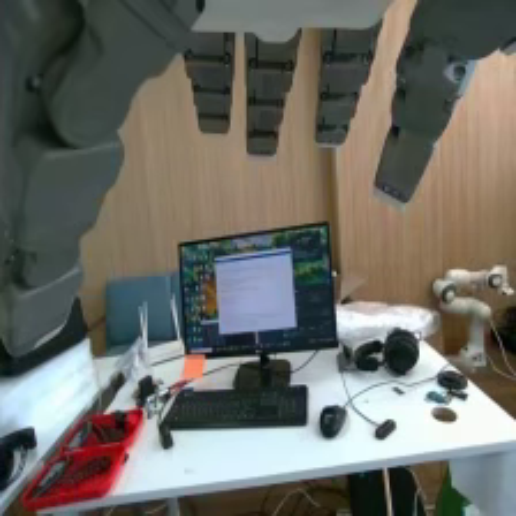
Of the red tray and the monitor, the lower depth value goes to the red tray.
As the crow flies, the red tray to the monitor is 61.7 cm.
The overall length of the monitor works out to 53.1 cm.
